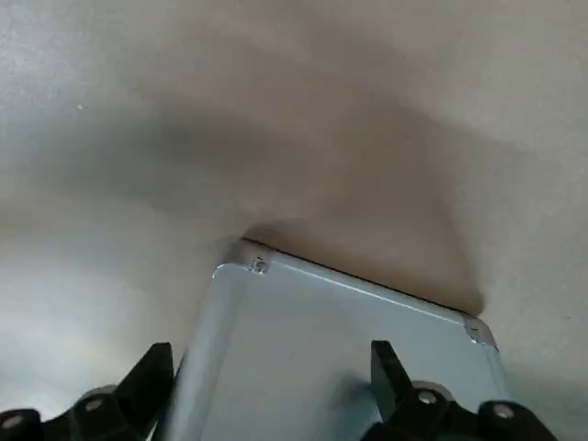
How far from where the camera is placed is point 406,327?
0.586ft

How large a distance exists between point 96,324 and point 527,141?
299 millimetres

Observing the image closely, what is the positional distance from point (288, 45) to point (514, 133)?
9.3cm

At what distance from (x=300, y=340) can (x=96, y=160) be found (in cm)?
12.8

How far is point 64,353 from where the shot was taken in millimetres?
311

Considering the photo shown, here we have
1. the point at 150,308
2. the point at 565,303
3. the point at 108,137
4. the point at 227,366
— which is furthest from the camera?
the point at 150,308

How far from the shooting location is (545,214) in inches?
6.28

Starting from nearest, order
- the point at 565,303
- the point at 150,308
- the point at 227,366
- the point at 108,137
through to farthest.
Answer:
the point at 227,366 → the point at 108,137 → the point at 565,303 → the point at 150,308

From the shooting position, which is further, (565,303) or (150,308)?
(150,308)

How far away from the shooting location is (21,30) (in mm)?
135

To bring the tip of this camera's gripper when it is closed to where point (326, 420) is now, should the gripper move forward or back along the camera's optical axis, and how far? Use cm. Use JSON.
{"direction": "back", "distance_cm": 2.1}

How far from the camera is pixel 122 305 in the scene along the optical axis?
0.250 metres

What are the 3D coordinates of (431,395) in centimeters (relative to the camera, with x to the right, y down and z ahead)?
(3.7, 4.7, 9.6)

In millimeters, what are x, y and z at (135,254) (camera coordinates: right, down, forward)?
(-96, 19, 212)

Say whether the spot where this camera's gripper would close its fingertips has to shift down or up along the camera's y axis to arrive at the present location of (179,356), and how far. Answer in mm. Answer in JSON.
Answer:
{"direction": "down", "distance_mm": 53}

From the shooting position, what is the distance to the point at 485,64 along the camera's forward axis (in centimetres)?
12.3

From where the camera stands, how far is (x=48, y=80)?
0.482ft

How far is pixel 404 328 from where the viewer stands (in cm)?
17.8

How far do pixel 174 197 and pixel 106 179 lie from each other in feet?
0.114

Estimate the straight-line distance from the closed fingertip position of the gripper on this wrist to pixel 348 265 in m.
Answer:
0.063

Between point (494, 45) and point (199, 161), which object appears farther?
point (199, 161)

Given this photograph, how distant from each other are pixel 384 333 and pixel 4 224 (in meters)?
0.226

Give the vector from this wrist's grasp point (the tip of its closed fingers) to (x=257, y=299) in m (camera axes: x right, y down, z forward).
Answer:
(-0.008, -0.020, 0.005)

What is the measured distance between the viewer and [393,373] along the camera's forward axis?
0.113m

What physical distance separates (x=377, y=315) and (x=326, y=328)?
0.031 meters

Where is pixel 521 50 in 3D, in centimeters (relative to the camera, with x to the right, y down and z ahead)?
(7.6, -5.8, 11.9)

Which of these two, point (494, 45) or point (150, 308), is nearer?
point (494, 45)
